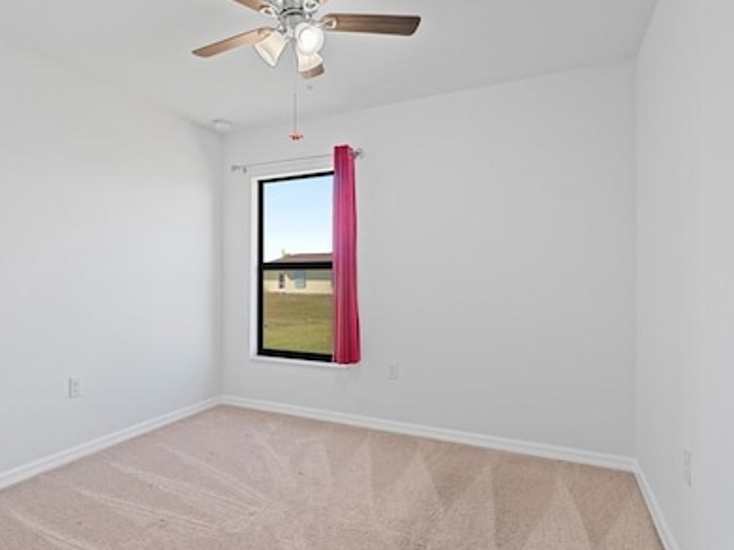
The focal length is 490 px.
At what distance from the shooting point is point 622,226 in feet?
10.7

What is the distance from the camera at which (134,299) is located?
3255 mm

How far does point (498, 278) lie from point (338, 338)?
119 cm

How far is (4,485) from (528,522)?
266 cm

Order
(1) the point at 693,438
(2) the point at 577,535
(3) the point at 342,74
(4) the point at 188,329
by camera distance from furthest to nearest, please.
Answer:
(4) the point at 188,329
(3) the point at 342,74
(2) the point at 577,535
(1) the point at 693,438

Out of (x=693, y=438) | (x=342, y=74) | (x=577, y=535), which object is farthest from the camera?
(x=342, y=74)

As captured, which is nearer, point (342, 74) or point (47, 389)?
point (47, 389)

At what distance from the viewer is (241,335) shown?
13.7ft

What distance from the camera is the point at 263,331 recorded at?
430 cm

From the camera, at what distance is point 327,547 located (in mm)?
2062

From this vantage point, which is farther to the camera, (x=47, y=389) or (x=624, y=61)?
(x=624, y=61)

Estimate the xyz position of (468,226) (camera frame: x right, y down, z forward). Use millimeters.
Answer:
(649, -333, 3557)

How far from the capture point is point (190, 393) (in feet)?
12.5

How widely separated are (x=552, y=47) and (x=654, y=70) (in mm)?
537

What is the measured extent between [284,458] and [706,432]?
6.89 ft

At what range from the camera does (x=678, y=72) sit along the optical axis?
220 centimetres

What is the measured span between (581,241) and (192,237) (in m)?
2.80

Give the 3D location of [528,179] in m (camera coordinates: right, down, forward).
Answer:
(0.99, -0.62, 3.43)

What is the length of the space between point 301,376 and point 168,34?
2642 millimetres

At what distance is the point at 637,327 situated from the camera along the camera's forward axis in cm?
315

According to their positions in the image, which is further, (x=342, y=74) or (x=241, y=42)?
(x=342, y=74)

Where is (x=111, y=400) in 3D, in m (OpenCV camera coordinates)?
(-1.73, 0.85, 3.03)

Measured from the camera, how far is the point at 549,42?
2.90 metres
